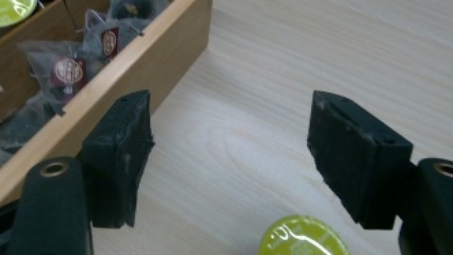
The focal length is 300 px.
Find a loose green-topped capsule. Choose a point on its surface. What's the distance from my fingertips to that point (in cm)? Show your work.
Where the fingertips would meet: pixel (227, 108), depth ≈ 11.2 cm
Loose green-topped capsule: pixel (302, 236), depth ≈ 16.4 cm
Forward = object depth − fingertip depth = 16.4 − 11.2 = 5.2 cm
Right of the fingertips ≈ 4.6 cm
Down from the fingertips ≈ 7.4 cm
Straight-line distance = √(forward² + right² + down²) = √(5.2² + 4.6² + 7.4²) = 10.1 cm
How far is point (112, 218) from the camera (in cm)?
7.2
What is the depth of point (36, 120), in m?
0.19
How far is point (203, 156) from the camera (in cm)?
22.6
